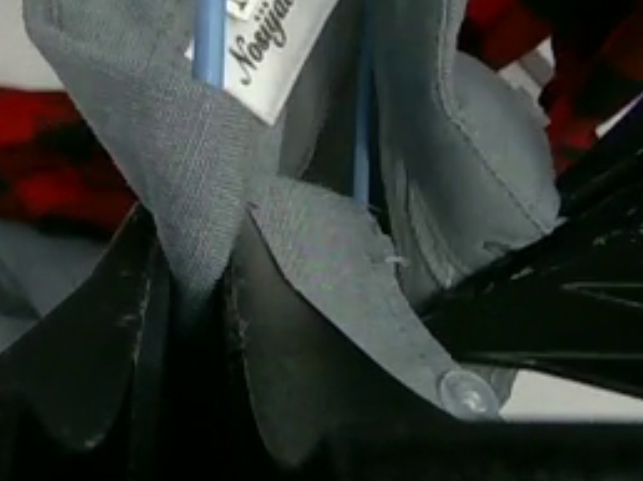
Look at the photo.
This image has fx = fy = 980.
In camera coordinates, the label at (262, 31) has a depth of 6.7 in.
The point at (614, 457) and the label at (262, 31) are 5.6 in apart.
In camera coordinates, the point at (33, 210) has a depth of 20.8 in.
